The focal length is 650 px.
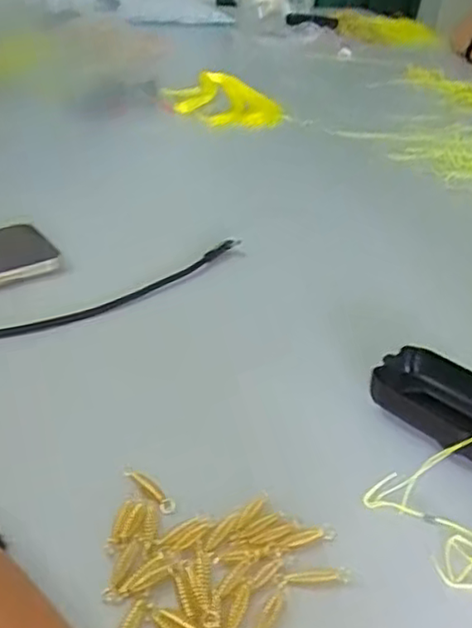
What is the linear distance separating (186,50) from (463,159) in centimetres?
53.0

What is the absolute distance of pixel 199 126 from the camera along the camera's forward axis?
778 mm

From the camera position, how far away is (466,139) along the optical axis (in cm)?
76.4

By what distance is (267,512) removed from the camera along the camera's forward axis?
0.998 feet

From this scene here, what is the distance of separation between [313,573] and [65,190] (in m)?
0.587

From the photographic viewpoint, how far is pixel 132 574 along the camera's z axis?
0.268 m

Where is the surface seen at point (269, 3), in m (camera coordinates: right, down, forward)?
(0.063, -0.593, 1.252)

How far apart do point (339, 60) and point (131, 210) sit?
446 mm

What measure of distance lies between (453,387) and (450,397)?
11 mm

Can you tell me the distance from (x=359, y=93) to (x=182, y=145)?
1.144ft

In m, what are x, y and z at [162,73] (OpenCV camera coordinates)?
(-0.117, -0.382, 1.033)

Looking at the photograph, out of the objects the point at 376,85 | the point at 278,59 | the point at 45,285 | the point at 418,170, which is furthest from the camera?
the point at 278,59

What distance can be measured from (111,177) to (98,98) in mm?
96

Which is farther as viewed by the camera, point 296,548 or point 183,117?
point 183,117

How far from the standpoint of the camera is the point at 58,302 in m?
0.484

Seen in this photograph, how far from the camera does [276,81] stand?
125.7 cm

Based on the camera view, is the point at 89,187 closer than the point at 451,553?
No

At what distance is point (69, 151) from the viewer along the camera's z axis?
0.730 meters

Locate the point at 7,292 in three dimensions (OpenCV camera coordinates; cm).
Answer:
(-16.1, -1.5, 44.9)

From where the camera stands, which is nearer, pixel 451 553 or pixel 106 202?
pixel 451 553

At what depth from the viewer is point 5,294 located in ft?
1.472

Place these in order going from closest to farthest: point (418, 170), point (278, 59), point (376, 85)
point (418, 170), point (376, 85), point (278, 59)

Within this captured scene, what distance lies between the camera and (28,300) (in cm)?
46.5
